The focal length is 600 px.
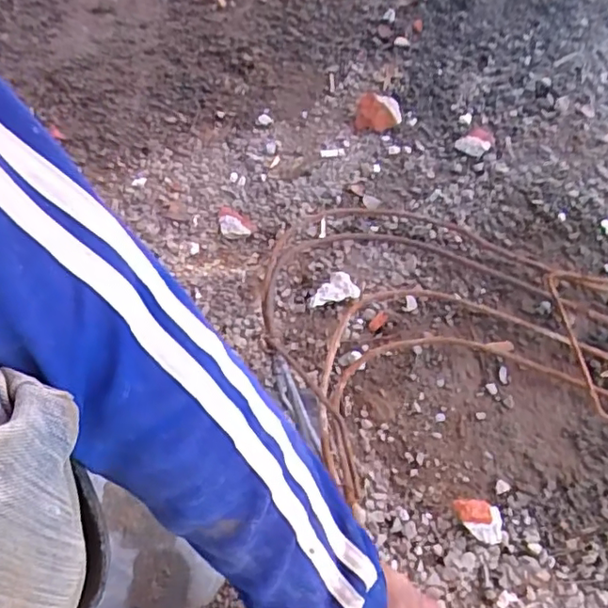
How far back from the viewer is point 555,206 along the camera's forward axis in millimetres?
670

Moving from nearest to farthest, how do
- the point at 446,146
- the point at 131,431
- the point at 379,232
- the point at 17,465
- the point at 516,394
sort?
the point at 17,465 → the point at 131,431 → the point at 516,394 → the point at 379,232 → the point at 446,146

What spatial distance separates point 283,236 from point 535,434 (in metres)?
0.328

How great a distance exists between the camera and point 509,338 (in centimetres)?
59.1

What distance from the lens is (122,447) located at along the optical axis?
0.247m

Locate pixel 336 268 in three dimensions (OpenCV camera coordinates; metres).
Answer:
(0.035, -0.038, 0.644)

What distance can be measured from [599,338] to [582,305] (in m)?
0.037

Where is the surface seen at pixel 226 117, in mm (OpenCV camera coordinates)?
(-103, -247, 790)

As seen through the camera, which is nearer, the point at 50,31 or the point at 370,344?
the point at 370,344

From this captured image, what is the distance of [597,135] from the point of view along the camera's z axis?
745 mm

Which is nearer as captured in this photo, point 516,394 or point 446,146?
point 516,394

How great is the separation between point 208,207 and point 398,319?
0.867 ft

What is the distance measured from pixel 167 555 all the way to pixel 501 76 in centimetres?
73.8

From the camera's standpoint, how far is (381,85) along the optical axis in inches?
32.80

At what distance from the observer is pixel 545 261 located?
0.642 meters

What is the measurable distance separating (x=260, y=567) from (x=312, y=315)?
331 mm

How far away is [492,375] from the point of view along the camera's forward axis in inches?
22.23

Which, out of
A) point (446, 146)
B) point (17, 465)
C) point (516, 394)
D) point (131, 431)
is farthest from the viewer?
point (446, 146)

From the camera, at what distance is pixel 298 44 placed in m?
0.880

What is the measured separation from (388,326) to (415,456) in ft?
0.438

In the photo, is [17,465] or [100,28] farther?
[100,28]

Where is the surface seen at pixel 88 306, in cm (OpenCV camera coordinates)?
(-7.3, 0.1, 20.1)

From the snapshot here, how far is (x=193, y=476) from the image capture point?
10.10 inches
